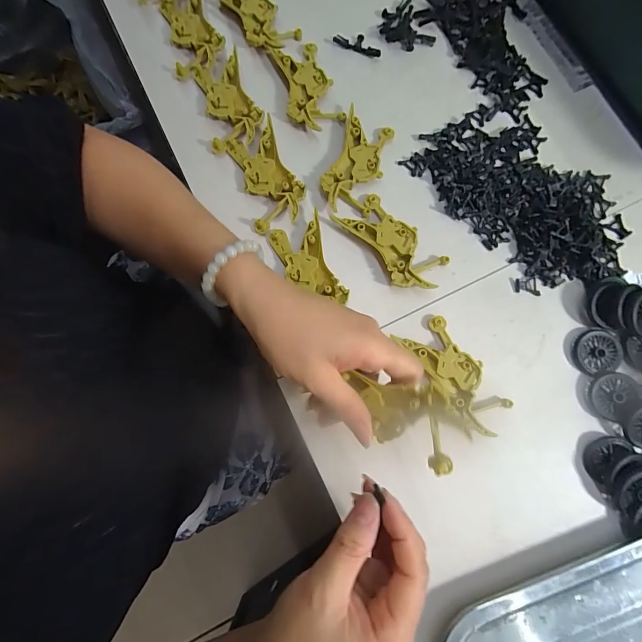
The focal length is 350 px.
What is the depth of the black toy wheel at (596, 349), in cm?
29.4
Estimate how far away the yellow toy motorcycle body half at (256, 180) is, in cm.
32.1
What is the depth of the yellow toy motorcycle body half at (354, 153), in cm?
32.4
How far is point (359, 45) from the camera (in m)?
0.345
